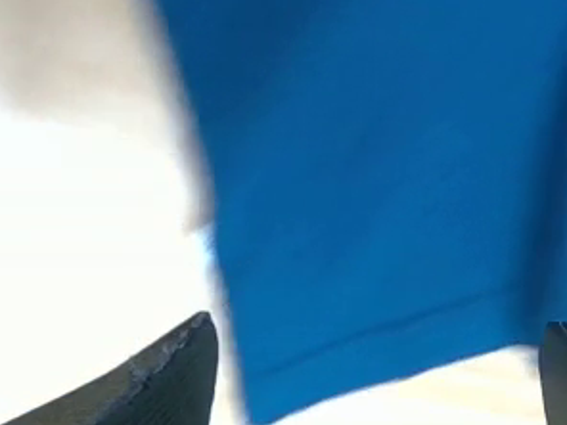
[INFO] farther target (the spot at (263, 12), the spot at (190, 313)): spot at (190, 313)
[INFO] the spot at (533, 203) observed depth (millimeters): 258
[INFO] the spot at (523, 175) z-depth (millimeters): 252
